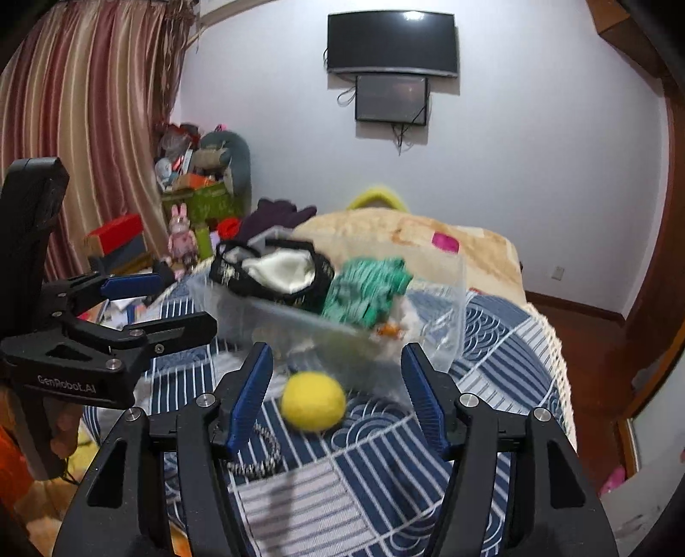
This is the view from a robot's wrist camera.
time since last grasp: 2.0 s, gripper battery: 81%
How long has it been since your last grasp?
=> It has been 2.0 s since my last grasp.
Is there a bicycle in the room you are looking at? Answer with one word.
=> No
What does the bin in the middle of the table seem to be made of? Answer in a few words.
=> Clear plastic
From the camera, how far is pixel column 131, row 171? Roughly is fine.
=> Around 1.3 m.
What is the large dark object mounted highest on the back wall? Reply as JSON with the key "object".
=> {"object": "flat-screen TV"}
How far back from pixel column 376, row 411 is pixel column 260, row 151 along the optical axis? Roughly is fine.
=> About 1.4 m.
When you look at this photo, can you tell me which of the two, the yellow felt ball at column 313, row 401 or pixel column 145, row 373, is positioned farther away from the camera that took it?
=> Pixel column 145, row 373 is more distant.
distance camera pixel column 520, row 211
Roughly is fine.
=> 1.2 m from the camera.
